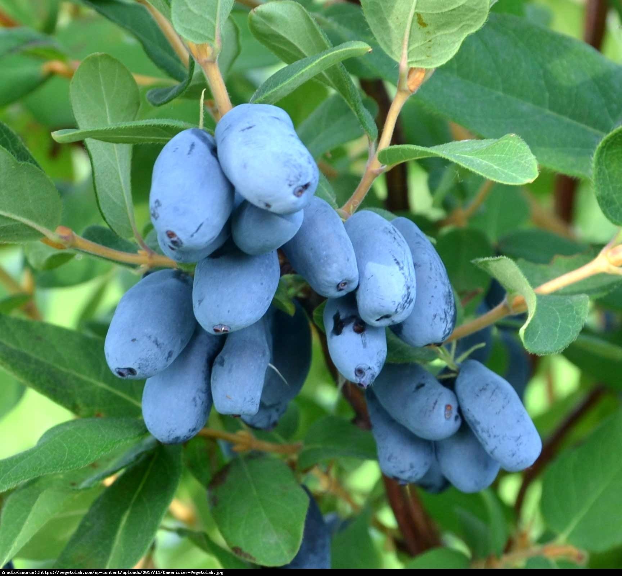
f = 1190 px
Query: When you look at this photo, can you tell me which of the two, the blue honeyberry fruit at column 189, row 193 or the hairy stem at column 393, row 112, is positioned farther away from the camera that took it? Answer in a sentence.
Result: Between the blue honeyberry fruit at column 189, row 193 and the hairy stem at column 393, row 112, the object deeper in the scene is the hairy stem.
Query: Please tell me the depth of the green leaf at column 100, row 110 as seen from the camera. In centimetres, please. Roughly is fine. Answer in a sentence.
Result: Along the camera's viewing axis, the green leaf at column 100, row 110 is 20 cm out.
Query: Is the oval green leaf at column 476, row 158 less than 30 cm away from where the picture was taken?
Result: yes
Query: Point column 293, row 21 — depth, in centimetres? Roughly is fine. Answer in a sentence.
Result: Point column 293, row 21 lies at roughly 19 cm from the camera.
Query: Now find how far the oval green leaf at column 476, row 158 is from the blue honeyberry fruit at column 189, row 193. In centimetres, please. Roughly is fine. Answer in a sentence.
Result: A string stretched from the blue honeyberry fruit at column 189, row 193 to the oval green leaf at column 476, row 158 would measure 5 cm.
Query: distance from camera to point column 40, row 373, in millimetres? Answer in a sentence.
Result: Relative to the camera, point column 40, row 373 sits at a depth of 230 mm.
